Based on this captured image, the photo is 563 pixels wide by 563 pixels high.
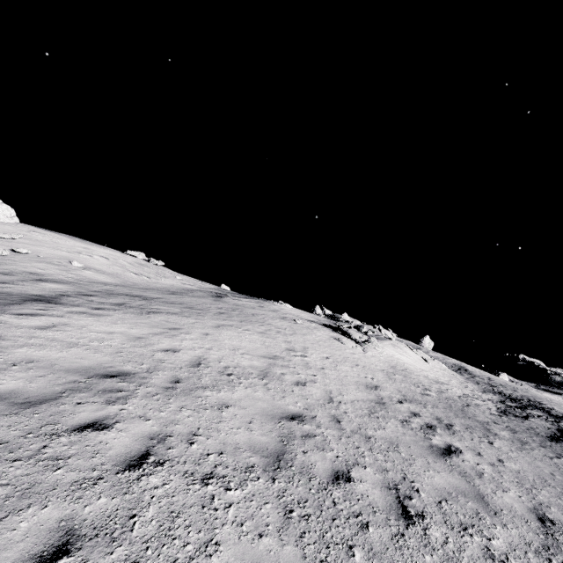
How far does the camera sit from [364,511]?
165 inches

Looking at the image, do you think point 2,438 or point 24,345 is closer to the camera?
point 2,438

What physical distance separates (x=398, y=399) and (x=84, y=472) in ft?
33.2

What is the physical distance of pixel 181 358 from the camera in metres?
8.21

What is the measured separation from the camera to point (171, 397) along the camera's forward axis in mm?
5930

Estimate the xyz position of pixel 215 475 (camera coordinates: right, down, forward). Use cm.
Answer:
(-95, 282, 409)

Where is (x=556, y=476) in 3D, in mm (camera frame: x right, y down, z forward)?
(7378, 5229, 7555)

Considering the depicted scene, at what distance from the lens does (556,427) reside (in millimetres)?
13664

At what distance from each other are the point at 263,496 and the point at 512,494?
18.7ft

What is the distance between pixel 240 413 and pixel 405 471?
3.54 m

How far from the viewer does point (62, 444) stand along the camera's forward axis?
152 inches

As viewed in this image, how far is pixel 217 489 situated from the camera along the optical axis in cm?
384

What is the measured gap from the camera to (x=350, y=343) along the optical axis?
1616 cm

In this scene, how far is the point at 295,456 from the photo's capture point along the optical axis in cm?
511

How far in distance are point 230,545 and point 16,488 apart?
7.98ft

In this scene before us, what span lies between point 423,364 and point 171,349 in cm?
1838

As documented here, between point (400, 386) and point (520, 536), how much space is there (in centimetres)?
793

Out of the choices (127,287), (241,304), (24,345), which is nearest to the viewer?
(24,345)

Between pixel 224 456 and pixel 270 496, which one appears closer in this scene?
pixel 270 496

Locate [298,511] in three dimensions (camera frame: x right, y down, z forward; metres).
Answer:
(0.24, 3.15, 3.86)

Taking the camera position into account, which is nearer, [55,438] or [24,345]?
[55,438]

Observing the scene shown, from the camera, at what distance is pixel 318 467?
4980 mm

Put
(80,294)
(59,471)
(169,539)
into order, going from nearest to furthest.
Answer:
1. (169,539)
2. (59,471)
3. (80,294)
